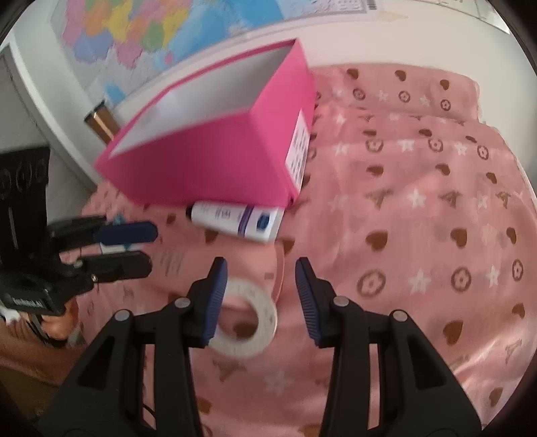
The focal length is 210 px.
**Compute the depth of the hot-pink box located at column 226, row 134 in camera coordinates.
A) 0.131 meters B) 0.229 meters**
A

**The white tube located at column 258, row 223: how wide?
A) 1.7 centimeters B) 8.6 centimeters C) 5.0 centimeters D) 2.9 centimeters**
D

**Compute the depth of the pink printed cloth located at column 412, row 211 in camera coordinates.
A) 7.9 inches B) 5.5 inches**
B

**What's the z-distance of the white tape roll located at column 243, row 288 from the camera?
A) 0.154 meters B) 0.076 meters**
A

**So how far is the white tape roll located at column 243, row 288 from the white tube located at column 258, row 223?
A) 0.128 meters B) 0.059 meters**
B

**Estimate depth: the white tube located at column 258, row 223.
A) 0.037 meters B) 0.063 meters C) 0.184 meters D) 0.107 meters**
C

